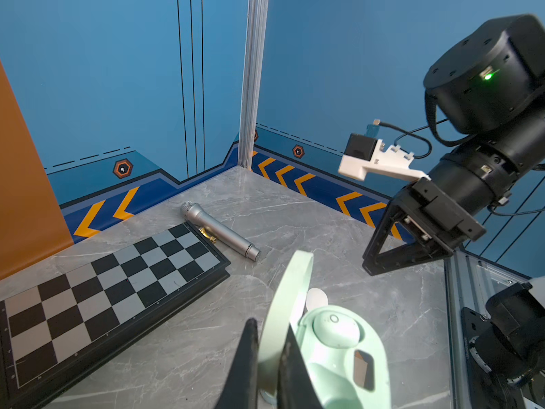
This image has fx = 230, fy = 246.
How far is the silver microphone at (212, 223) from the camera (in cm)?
57.0
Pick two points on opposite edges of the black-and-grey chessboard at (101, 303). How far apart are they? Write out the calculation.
Real size: about 15.5 cm
Edges: (85, 265), (121, 350)
Apparent size = sqrt((121 - 85)^2 + (350 - 265)^2) = 92 px
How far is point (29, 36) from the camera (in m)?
0.346
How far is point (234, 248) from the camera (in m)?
0.523
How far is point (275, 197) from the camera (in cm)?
74.3
